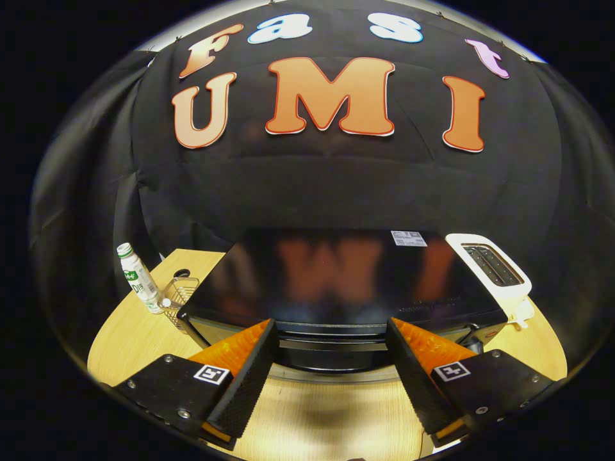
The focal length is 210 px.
**Tell me how far into the scene pixel (426, 235) sits, measured from the camera.**
I'd say 0.271 m.

**Tell which is farther away: pixel (183, 152) or pixel (389, 383).**
Pixel (183, 152) is further.

**What distance is pixel (314, 187) from the camera at?**
About 0.585 m from the camera.

**Is pixel (301, 379) at a shallower depth than pixel (416, 143)? Return a boolean.**
true

**Guess how far pixel (418, 221) is from the lens.**
About 0.574 m.

